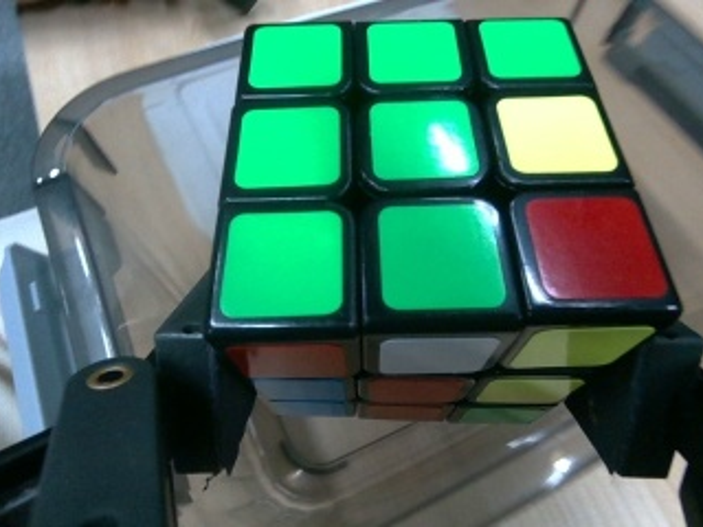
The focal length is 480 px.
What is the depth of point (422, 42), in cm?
6.9
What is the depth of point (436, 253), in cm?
5.5
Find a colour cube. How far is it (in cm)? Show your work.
Pixel: (442, 275)
Edge pixels: (220, 221), (646, 221)
Size in pixels = 646 − 220 = 426 px
Actual size ≈ 5.1 cm
Depth = focal length × actual size / size in pixels = 480 × 5.1 / 426 = 5.7 cm
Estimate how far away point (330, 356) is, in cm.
5.9
